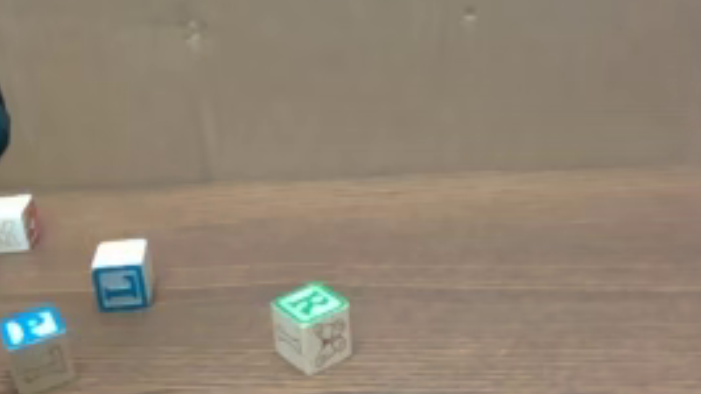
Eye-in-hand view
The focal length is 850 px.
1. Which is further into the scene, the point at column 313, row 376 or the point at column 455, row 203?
the point at column 455, row 203
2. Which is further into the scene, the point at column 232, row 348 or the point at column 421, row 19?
the point at column 421, row 19
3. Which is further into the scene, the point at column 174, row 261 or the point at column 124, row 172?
the point at column 124, row 172
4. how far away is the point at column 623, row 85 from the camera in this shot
59.9 cm
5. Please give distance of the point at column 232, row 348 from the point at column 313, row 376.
5.3 cm
